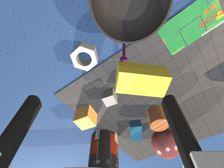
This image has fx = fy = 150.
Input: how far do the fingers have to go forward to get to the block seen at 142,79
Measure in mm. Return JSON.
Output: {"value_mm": 100}
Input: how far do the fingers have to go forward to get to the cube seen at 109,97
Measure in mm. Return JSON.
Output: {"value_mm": 113}
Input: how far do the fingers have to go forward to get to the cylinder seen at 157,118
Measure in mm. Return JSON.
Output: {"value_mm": 99}
